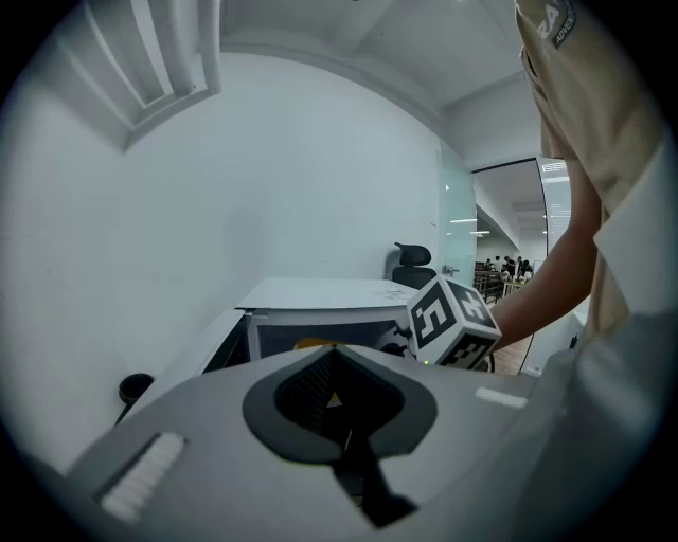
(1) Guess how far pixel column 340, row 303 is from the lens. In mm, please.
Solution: ~276mm
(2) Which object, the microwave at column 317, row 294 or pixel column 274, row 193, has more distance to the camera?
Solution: Pixel column 274, row 193
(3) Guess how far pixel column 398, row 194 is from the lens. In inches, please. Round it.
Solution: ~43in
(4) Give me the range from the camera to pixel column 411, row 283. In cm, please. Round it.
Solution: ~99cm
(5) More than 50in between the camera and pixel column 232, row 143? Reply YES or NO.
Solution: NO
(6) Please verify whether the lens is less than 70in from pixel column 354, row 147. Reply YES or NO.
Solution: YES
